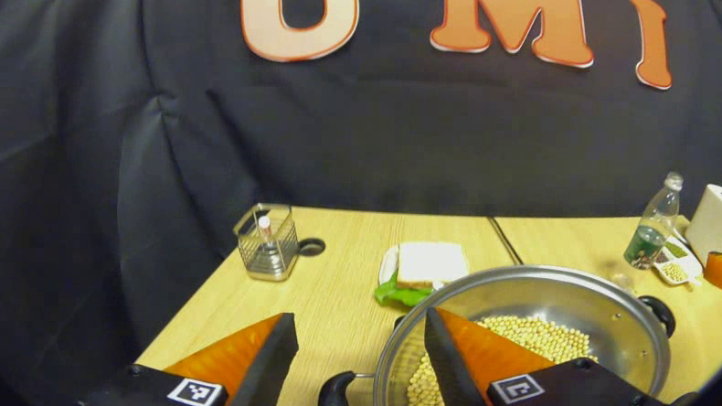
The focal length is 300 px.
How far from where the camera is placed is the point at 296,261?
40.9 centimetres

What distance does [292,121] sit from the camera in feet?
1.711

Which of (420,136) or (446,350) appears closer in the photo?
(446,350)

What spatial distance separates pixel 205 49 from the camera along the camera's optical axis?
0.464 m

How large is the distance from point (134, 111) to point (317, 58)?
0.496 metres

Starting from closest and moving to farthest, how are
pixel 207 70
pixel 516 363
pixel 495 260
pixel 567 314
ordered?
1. pixel 516 363
2. pixel 567 314
3. pixel 495 260
4. pixel 207 70

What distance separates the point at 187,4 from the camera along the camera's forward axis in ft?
1.325

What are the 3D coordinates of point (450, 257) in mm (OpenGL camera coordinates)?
(116, -82, -360)

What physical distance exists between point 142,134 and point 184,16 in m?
0.346

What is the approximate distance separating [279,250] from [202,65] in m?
0.480

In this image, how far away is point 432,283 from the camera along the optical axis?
31.9 cm

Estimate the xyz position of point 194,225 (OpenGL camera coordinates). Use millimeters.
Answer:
(-465, -79, -713)

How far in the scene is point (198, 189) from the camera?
2.235 ft

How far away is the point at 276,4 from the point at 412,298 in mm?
578

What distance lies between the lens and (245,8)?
401 millimetres

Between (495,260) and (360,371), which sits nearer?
(360,371)

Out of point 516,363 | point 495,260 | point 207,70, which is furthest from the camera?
point 207,70

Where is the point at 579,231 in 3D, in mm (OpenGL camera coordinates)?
(401, -68, -416)

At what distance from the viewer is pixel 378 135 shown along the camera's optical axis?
0.511m

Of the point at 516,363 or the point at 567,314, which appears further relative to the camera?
the point at 567,314

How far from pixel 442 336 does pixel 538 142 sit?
49.6 centimetres

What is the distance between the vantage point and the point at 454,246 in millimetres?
381

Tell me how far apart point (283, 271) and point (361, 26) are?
450mm
